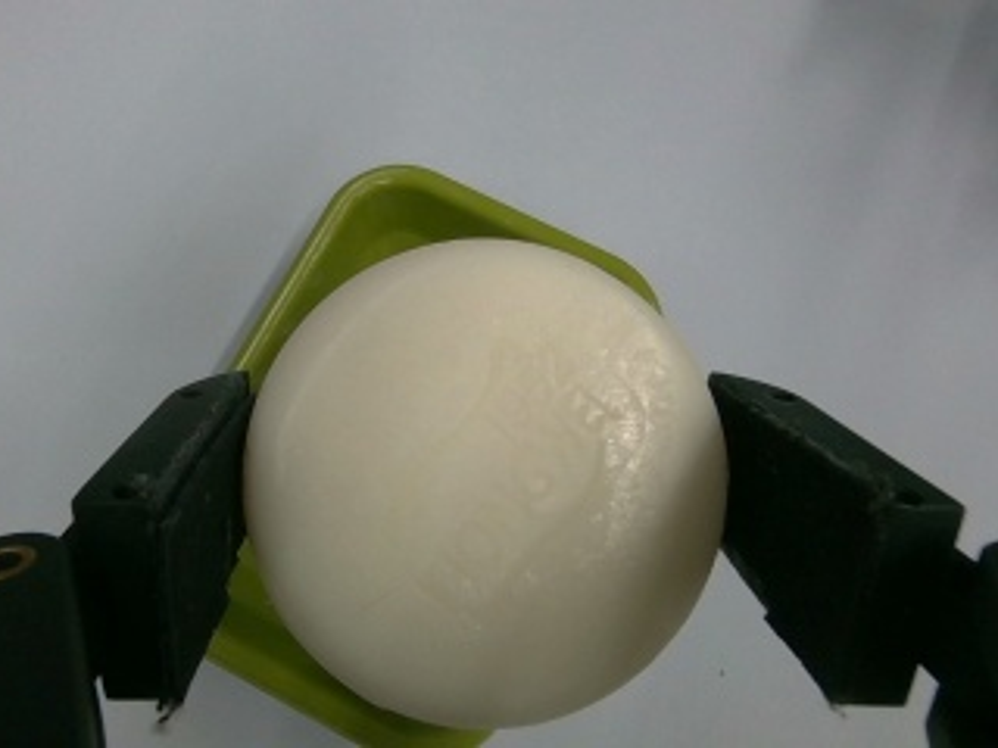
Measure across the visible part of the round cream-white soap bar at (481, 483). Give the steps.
Actual size ≈ 6.0 cm
Opposite edges: (247, 483), (725, 483)
Size in pixels = 725 - 247 = 478 px
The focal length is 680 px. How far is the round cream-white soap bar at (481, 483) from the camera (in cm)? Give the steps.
Depth = focal length · actual size / size in pixels = 680 · 6.0 / 478 = 8.5 cm
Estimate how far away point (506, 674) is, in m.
0.079
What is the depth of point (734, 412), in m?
0.089
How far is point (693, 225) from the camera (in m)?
0.219
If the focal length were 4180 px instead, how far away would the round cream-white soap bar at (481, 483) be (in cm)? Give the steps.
Depth = focal length · actual size / size in pixels = 4180 · 6.0 / 478 = 52.5 cm
